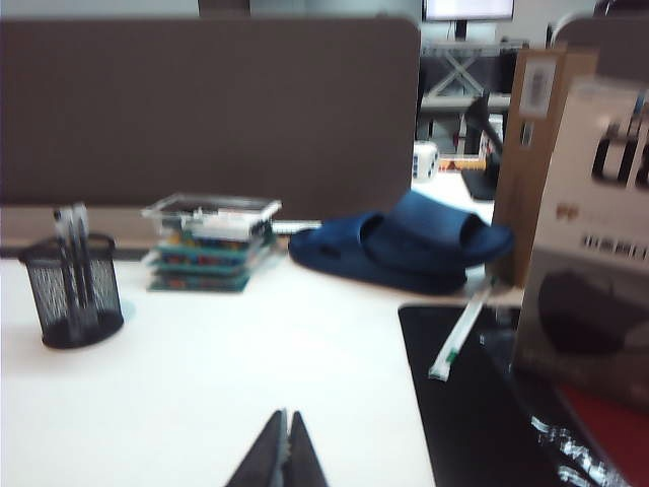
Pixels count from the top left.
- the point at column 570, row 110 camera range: 0.367 metres
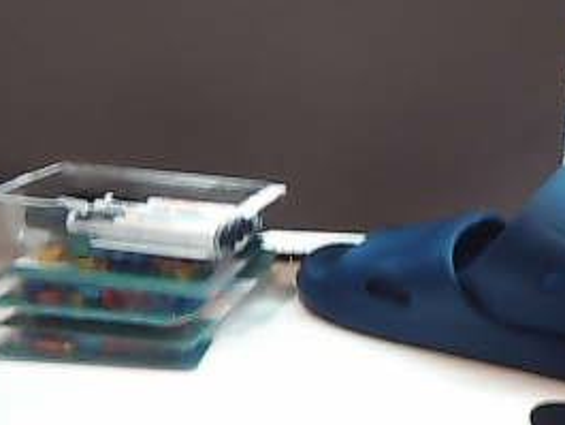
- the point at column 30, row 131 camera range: 0.815 metres
